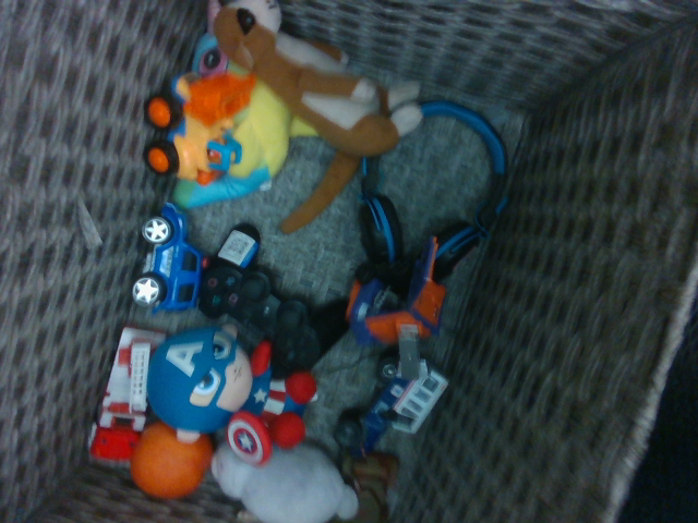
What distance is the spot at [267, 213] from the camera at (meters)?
The spot at [267, 213] sits 0.576 meters from the camera.
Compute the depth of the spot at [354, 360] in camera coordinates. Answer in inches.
Looking through the camera, the spot at [354, 360] is about 23.4 inches away.
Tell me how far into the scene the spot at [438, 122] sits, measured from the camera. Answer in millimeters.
The distance from the camera to the spot at [438, 122] is 557 millimeters.
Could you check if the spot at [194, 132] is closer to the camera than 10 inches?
No.
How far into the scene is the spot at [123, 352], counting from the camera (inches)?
In this image, the depth of the spot at [123, 352] is roughly 22.6 inches.
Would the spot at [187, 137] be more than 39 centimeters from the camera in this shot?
Yes.
